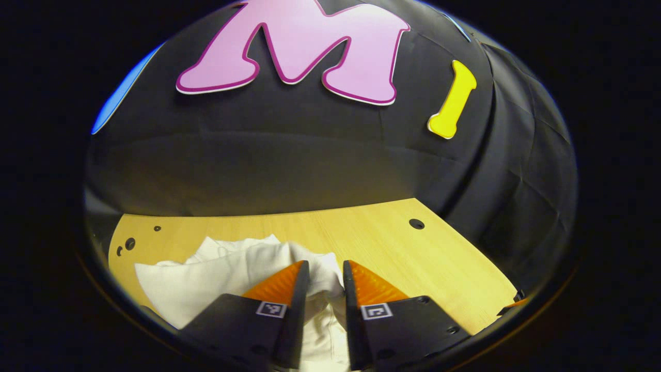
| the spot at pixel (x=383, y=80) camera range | 8 in |
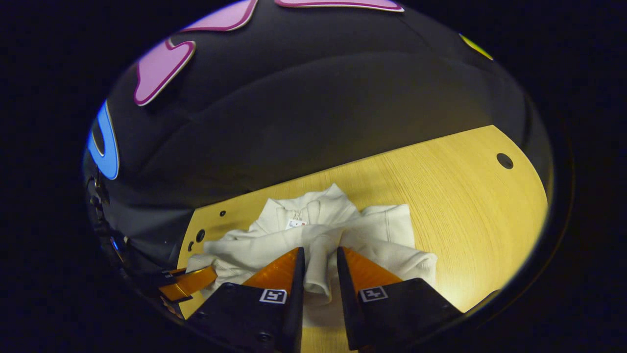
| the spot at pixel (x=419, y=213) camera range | 8 in |
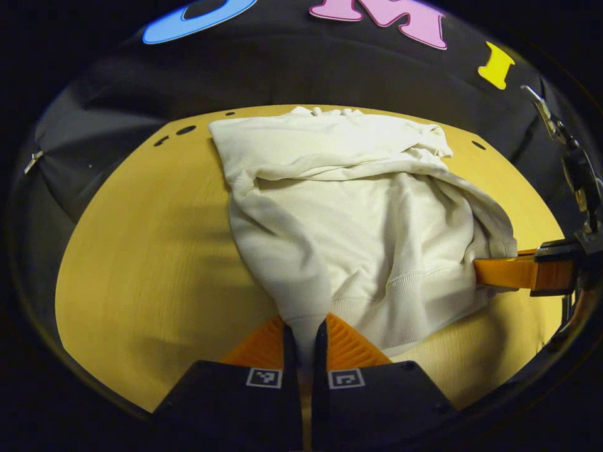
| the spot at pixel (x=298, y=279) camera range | 5 in |
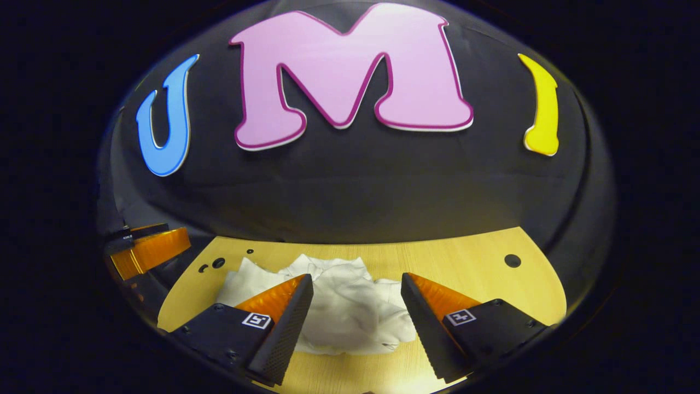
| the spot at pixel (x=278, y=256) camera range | 18 in |
